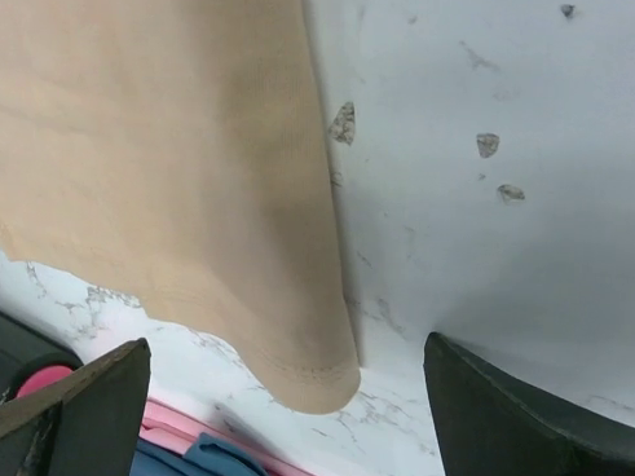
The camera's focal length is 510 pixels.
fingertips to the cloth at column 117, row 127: 3.7in
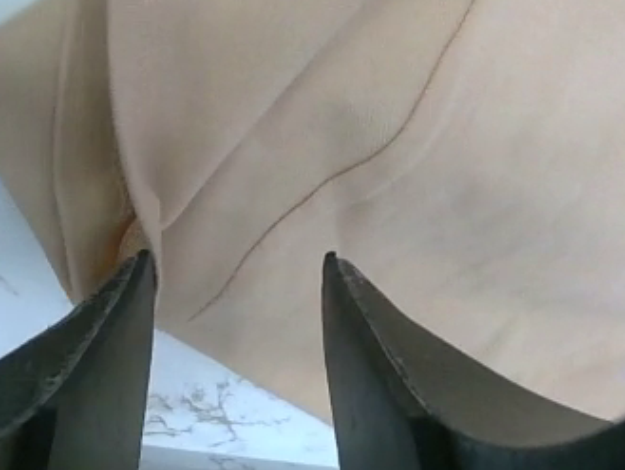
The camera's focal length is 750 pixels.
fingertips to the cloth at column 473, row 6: 3.5in
